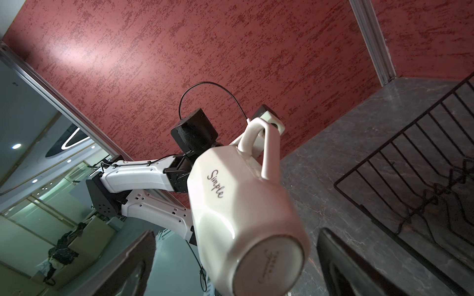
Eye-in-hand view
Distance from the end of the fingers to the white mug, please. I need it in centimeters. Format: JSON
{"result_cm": 1.4}
